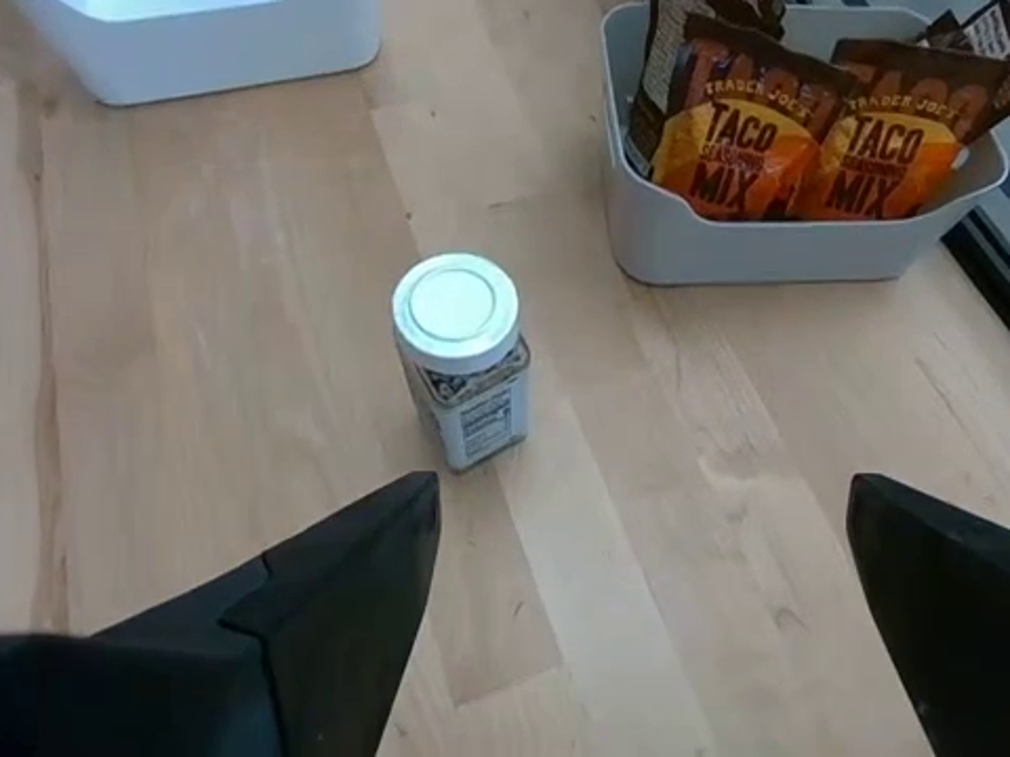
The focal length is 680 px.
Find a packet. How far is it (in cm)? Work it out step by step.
Location: (756, 95)
Endpoints: (671, 98), (815, 161)
Apparent size = √((815 − 671)² + (161 − 98)²) = 157 px
Real size ≈ 7.8 cm
Distance from the camera = focal length × real size ÷ apparent size = 680 × 7.8 ÷ 157 = 33.8 cm
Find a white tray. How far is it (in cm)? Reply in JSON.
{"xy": [676, 249], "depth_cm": 34.5}
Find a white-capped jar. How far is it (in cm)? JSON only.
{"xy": [457, 301], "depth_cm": 24.0}
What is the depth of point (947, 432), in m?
0.352
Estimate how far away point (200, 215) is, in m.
0.380
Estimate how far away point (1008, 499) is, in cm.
33.7
